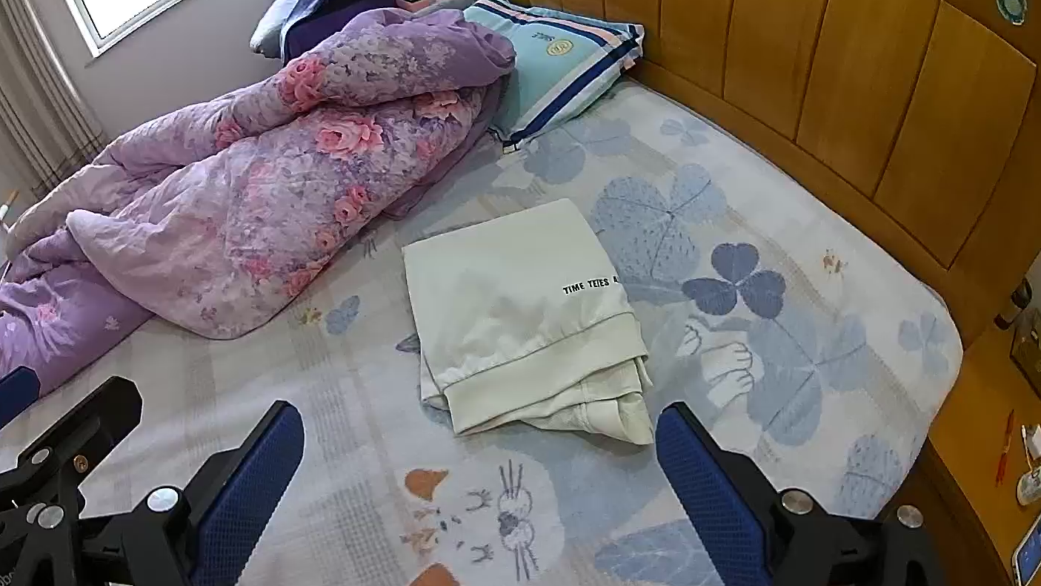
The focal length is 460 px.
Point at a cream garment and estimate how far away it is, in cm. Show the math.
Position in the image: (524, 320)
Endpoints: (419, 345), (636, 317)
Apparent span = √((636 - 419)² + (345 - 317)²) = 219 px
Actual span ≈ 27.8 cm
Distance = focal length × actual span / apparent span = 460 × 27.8 / 219 = 58.4 cm
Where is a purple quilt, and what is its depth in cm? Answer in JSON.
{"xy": [270, 212], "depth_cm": 71.9}
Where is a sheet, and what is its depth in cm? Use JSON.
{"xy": [358, 539], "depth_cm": 47.1}
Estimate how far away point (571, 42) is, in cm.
89.9
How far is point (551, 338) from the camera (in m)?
0.552
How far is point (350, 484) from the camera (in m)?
0.518
